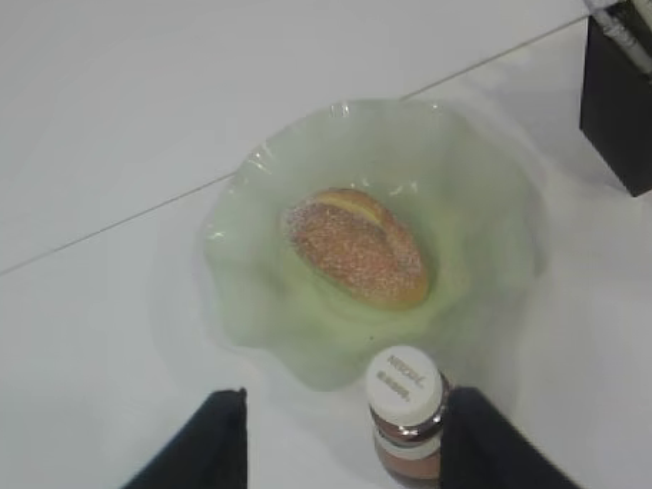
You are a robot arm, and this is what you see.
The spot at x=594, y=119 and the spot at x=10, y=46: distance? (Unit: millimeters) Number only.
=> 579
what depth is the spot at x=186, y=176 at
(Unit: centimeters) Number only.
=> 59.5
